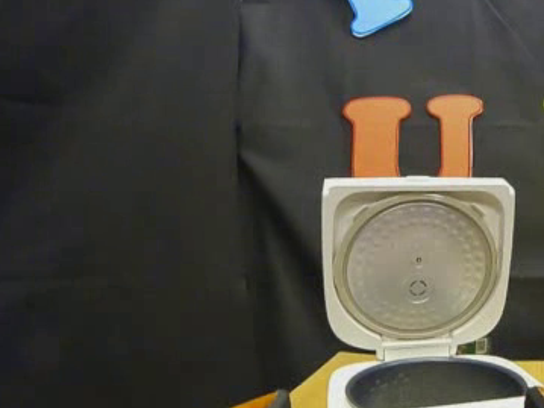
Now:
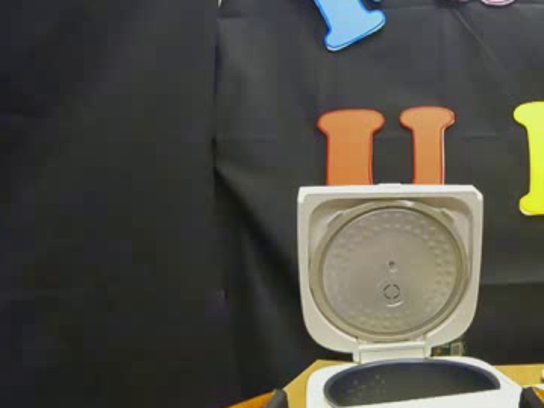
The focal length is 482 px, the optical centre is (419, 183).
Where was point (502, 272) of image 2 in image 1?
[532, 265]
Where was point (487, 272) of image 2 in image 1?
[517, 266]
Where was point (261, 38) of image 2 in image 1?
[286, 25]
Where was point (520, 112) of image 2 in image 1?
out of view
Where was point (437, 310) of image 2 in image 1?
[464, 307]
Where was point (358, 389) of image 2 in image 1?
[380, 387]
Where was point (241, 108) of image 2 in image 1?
[266, 96]
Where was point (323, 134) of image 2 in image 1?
[349, 121]
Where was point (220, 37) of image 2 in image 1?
[244, 23]
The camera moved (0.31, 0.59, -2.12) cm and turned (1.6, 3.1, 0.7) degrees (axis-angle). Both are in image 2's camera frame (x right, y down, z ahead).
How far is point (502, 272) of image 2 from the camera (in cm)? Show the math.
Match in image 1: (532, 265)
Lens distortion: too large to triangulate
Depth ≈ 105.1 cm
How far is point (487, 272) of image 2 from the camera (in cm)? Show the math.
Match in image 1: (517, 266)
Lens distortion: too large to triangulate
Depth ≈ 105.3 cm
